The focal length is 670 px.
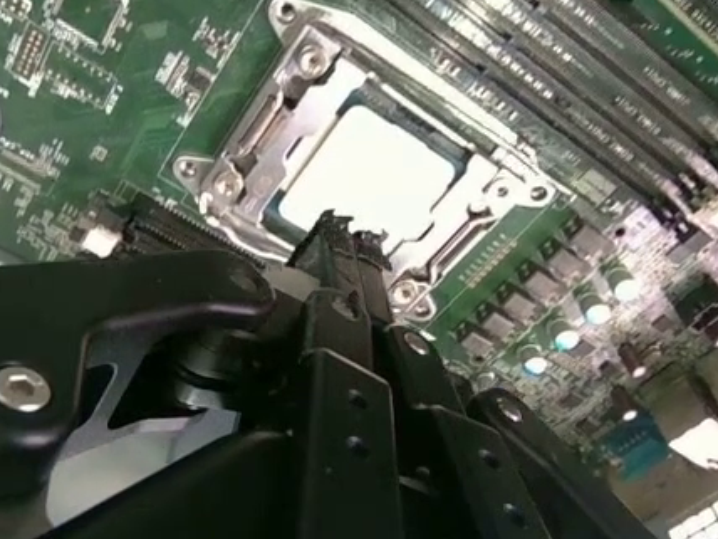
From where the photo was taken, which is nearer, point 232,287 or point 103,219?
point 232,287

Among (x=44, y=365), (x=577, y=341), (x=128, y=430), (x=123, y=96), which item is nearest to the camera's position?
(x=44, y=365)

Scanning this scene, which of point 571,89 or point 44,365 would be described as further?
point 571,89

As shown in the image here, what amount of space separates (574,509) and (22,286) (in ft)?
0.276

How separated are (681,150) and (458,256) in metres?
0.070

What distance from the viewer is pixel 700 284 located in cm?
23.6

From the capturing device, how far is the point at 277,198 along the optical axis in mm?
204

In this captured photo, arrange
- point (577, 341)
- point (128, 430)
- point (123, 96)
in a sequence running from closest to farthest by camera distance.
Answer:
point (128, 430) → point (123, 96) → point (577, 341)

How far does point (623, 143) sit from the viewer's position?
203 millimetres

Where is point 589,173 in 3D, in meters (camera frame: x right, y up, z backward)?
(0.070, 0.029, -0.212)

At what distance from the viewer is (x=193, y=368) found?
10.4 centimetres

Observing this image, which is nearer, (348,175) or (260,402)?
(260,402)

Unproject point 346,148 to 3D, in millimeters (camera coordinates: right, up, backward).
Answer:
(-4, 35, -195)

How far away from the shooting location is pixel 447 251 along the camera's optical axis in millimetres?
219

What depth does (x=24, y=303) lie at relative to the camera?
0.078 metres

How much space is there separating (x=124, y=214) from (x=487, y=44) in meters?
0.114

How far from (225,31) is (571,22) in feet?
0.303

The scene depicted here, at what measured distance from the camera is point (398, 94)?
0.192 metres

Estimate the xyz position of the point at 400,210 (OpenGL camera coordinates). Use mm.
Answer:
(12, 18, -207)

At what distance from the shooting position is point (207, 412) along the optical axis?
107mm

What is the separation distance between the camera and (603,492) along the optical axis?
10.7cm

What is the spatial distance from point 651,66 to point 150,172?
14.7cm

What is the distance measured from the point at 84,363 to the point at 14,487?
1.6 cm
